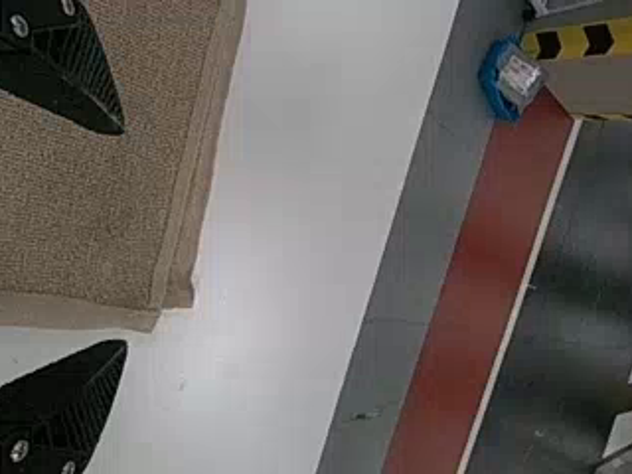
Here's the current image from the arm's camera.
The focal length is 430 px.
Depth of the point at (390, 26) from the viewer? The point at (390, 26) sits about 0.328 meters away.
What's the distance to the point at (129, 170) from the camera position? Roughly 0.214 meters from the viewpoint.
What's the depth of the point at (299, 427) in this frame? The camera is 0.361 meters from the point at (299, 427).
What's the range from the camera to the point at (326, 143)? Somewhere near 0.312 meters.
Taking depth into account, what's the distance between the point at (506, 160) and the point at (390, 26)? About 2.011 meters.
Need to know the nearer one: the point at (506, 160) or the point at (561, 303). It looks like the point at (506, 160) is nearer.
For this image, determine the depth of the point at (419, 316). Around 1.941 meters.
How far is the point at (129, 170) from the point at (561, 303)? About 3.453 meters apart.
